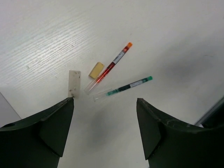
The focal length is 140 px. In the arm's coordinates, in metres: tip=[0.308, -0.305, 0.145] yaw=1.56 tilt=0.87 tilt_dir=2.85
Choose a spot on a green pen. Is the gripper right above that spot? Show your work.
Green pen: at (124, 87)
Where the gripper would land: (86, 89)
Offset right in the picture ≈ 0.082 m
Offset up in the picture ≈ 0.003 m
Picture right, in the arm's axes = (cos(yaw), sin(yaw)) = (cos(1.56), sin(1.56)) = (0.011, 1.000)
Picture up, in the arm's axes = (-sin(yaw), cos(yaw)) = (-1.000, 0.011)
Move = offset right · picture right + offset up · picture up = 0.082 · (0.011, 1.000) + 0.003 · (-1.000, 0.011) = (-0.002, 0.082) m
New position = tip + move = (0.308, -0.305) + (-0.002, 0.082) = (0.306, -0.223) m
Distance to move = √((-0.002)² + 0.082²) = 0.082 m
Lined up (within 0.02 m)? 0.082 ≥ 0.02, so no
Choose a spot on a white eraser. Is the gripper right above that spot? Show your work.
White eraser: at (74, 83)
Where the gripper would land: (86, 89)
Offset right in the picture ≈ -0.024 m
Offset up in the picture ≈ 0.013 m
Picture right, in the arm's axes = (cos(yaw), sin(yaw)) = (cos(1.56), sin(1.56)) = (0.011, 1.000)
Picture up, in the arm's axes = (-sin(yaw), cos(yaw)) = (-1.000, 0.011)
Move = offset right · picture right + offset up · picture up = -0.024 · (0.011, 1.000) + 0.013 · (-1.000, 0.011) = (-0.013, -0.024) m
New position = tip + move = (0.308, -0.305) + (-0.013, -0.024) = (0.295, -0.329) m
Distance to move = √((-0.013)² + (-0.024)²) = 0.027 m
Lined up (within 0.02 m)? 0.027 ≥ 0.02, so no
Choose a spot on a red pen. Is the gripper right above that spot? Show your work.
Red pen: at (110, 66)
Where the gripper would land: (86, 89)
Offset right in the picture ≈ 0.050 m
Offset up in the picture ≈ 0.047 m
Picture right, in the arm's axes = (cos(yaw), sin(yaw)) = (cos(1.56), sin(1.56)) = (0.011, 1.000)
Picture up, in the arm's axes = (-sin(yaw), cos(yaw)) = (-1.000, 0.011)
Move = offset right · picture right + offset up · picture up = 0.050 · (0.011, 1.000) + 0.047 · (-1.000, 0.011) = (-0.046, 0.051) m
New position = tip + move = (0.308, -0.305) + (-0.046, 0.051) = (0.262, -0.254) m
Distance to move = √((-0.046)² + 0.051²) = 0.069 m
Lined up (within 0.02 m)? 0.069 ≥ 0.02, so no
